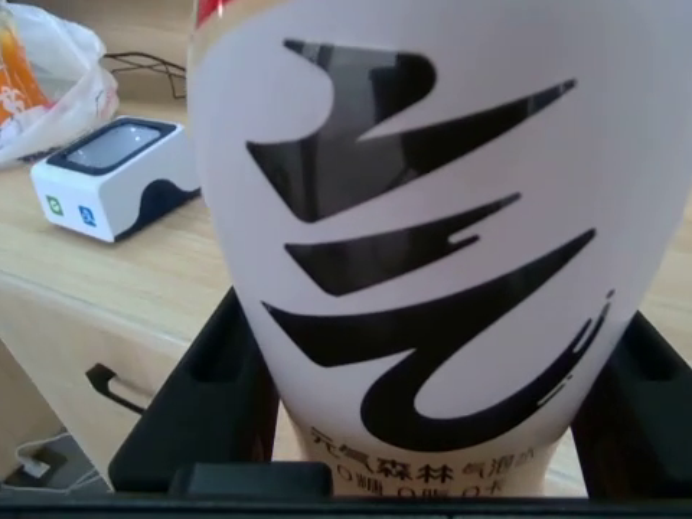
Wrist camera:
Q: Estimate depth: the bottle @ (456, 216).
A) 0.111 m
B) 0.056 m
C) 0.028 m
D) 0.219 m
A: B
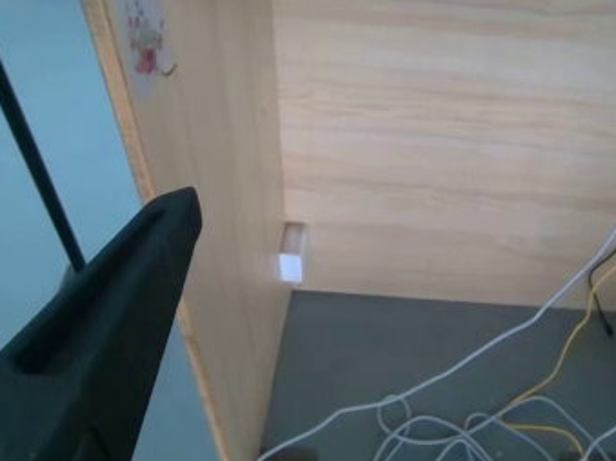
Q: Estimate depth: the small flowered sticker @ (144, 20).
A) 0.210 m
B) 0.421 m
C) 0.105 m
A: B
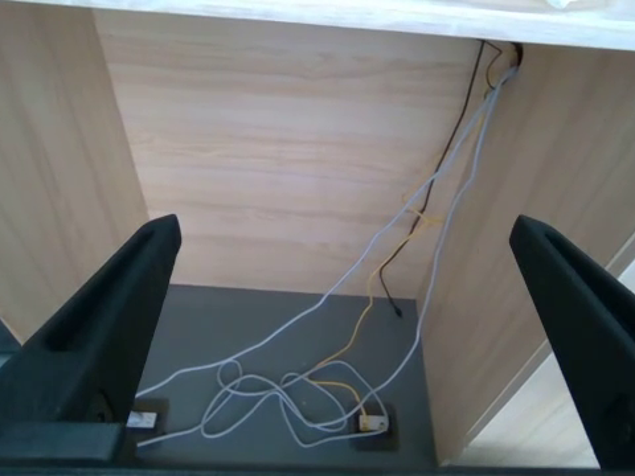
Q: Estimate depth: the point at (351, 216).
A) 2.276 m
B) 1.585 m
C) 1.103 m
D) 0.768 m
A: C
